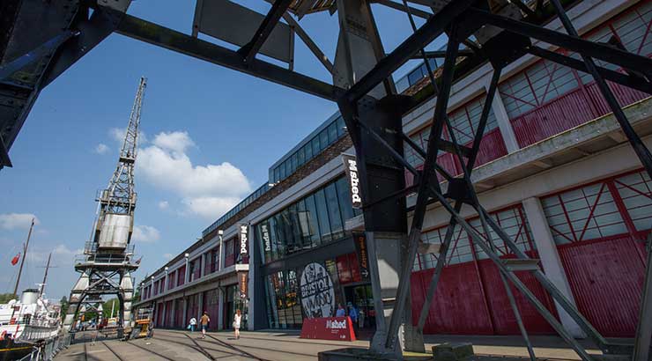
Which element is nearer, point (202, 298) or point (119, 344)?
point (119, 344)

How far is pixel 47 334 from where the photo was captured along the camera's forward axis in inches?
727

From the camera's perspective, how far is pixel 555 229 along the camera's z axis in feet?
28.7

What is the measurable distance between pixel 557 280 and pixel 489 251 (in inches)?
297

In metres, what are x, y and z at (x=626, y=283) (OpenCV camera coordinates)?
(7.24, 2.50, 7.30)

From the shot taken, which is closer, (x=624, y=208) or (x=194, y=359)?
(x=624, y=208)

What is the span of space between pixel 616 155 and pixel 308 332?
41.6 feet

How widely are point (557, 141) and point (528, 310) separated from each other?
4.84 metres

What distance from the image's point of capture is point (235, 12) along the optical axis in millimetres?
4117

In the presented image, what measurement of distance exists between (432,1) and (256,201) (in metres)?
21.9

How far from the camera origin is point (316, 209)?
57.4 ft

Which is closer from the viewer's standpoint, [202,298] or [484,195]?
[484,195]

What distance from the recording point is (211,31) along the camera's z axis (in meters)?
3.88

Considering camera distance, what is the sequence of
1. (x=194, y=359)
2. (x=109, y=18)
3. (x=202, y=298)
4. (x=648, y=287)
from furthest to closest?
(x=202, y=298) > (x=194, y=359) > (x=109, y=18) > (x=648, y=287)

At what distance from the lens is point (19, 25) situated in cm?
234

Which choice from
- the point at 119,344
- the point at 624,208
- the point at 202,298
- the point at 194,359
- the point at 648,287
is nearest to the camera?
the point at 648,287

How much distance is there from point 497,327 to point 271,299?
14.9 m

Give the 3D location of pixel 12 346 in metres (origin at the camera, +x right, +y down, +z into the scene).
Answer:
(-13.61, 7.22, 13.14)

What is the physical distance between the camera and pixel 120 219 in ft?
120

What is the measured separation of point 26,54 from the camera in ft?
7.74

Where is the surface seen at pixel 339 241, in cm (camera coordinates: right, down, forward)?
(70, 314, 1552)

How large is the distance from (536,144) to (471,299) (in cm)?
533

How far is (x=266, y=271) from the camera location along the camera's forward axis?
21344 millimetres
